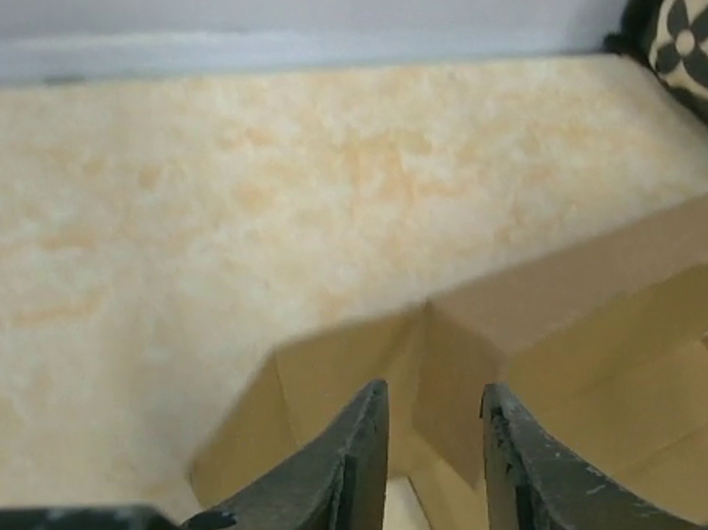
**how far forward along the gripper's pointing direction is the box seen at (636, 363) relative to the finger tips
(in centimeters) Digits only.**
18.3

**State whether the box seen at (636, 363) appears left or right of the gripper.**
right

